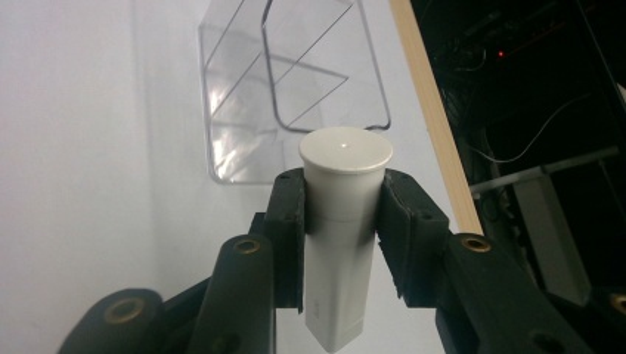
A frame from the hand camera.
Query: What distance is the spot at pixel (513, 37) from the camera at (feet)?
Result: 5.2 ft.
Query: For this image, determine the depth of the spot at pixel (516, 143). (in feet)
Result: 5.2 ft.
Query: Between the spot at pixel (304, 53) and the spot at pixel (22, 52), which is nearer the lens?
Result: The spot at pixel (22, 52).
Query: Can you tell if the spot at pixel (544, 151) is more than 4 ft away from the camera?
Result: Yes.
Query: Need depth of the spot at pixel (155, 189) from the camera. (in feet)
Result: 0.6 ft.
